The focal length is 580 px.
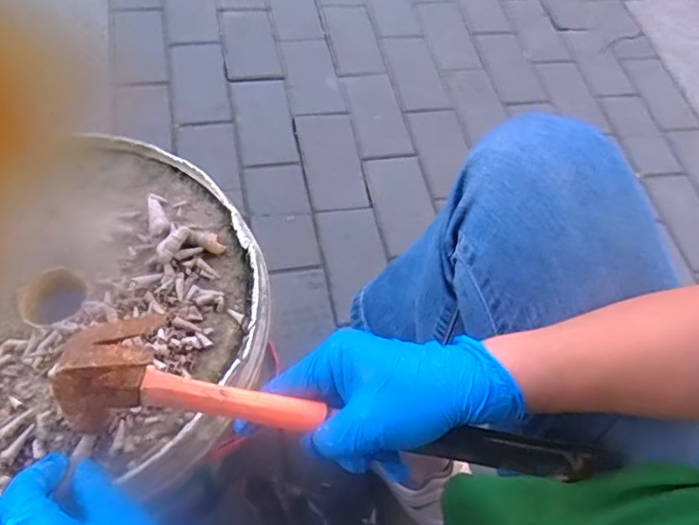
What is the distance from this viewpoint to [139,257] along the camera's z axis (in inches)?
17.76

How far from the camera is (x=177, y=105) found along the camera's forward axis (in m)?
0.999

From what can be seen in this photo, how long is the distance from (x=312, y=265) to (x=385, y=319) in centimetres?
29.8

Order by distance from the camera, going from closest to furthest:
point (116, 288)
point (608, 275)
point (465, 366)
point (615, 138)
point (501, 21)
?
point (465, 366) → point (608, 275) → point (116, 288) → point (615, 138) → point (501, 21)

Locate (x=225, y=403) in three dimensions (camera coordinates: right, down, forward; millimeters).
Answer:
(-72, 82, 340)

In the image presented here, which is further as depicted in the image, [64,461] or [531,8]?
[531,8]

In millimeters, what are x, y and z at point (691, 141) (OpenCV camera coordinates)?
(630, -223, 1076)

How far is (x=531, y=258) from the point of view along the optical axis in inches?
15.38

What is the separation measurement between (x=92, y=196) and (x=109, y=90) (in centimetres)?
59.3

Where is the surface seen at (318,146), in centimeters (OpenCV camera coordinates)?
(-5.1, -19.4, 97.9)

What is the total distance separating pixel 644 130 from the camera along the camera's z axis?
1.057m

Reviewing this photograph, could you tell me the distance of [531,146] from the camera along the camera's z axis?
39.3 cm

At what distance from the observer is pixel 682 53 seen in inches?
45.14

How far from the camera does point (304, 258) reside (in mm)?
875

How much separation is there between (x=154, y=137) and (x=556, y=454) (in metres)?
0.812

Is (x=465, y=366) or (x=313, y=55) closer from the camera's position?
(x=465, y=366)

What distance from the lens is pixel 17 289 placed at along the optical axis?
42.9cm

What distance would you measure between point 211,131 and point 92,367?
0.744m

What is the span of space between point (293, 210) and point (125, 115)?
12.95 inches

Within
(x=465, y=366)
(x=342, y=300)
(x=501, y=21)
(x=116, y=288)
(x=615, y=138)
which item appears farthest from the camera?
(x=501, y=21)

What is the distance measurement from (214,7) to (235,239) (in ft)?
2.796

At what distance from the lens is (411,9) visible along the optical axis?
1155mm
